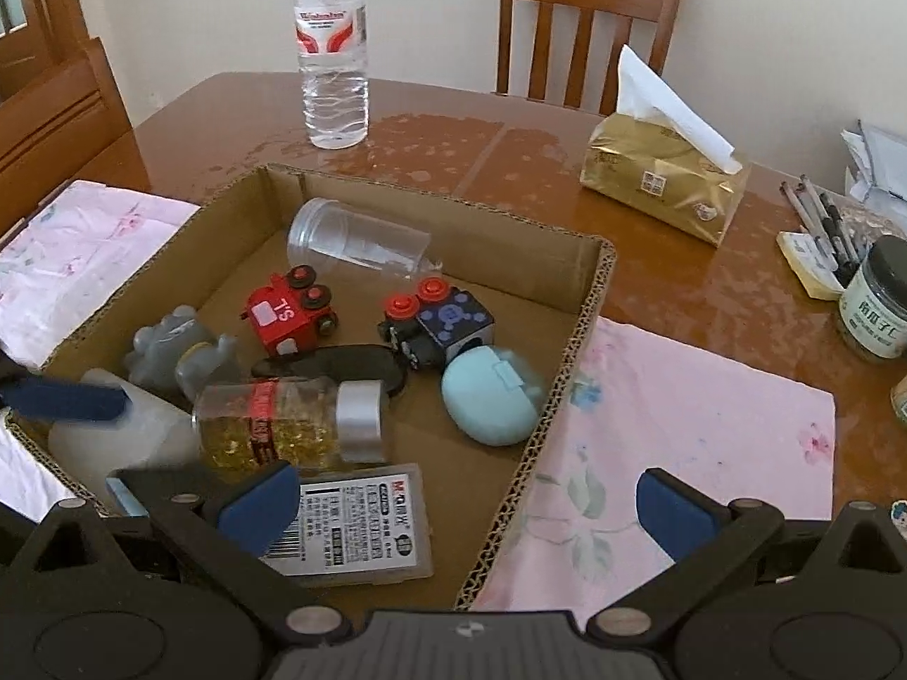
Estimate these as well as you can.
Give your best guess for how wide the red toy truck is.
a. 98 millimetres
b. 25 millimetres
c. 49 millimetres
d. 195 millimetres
c
